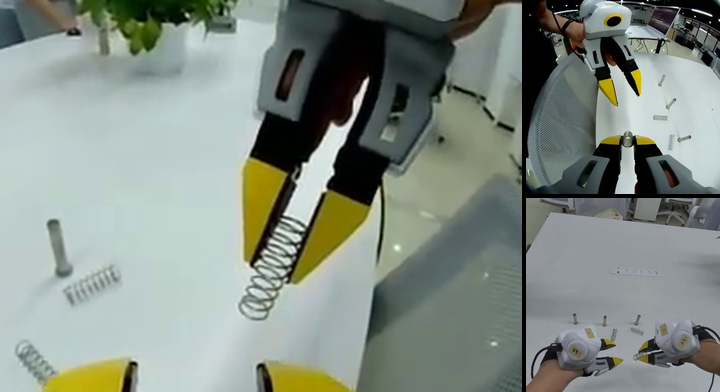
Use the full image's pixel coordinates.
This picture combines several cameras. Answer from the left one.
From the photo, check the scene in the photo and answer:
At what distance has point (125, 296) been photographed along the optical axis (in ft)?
0.958

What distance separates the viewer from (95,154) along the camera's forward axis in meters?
0.477

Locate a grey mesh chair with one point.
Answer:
[514, 355]

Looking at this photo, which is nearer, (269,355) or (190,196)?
(269,355)

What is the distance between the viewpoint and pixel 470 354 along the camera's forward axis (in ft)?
0.807

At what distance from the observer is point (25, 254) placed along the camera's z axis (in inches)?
11.93

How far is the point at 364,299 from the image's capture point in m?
0.337

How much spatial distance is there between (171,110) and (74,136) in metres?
0.190

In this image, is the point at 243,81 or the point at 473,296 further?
the point at 243,81

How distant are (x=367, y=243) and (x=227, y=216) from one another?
0.533 ft

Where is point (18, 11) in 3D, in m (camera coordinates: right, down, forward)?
(-1.008, -0.808, 1.200)

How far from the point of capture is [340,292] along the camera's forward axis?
33.9 cm

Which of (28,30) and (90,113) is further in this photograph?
(28,30)

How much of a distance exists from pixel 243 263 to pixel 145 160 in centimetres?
22.0

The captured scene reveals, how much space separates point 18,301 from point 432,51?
0.341 m

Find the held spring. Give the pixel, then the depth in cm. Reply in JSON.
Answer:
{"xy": [271, 266], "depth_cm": 16.8}

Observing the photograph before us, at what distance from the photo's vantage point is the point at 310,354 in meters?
0.278

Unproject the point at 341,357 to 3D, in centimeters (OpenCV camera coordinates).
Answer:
(6.9, 13.0, 27.8)

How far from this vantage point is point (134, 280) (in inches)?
12.15
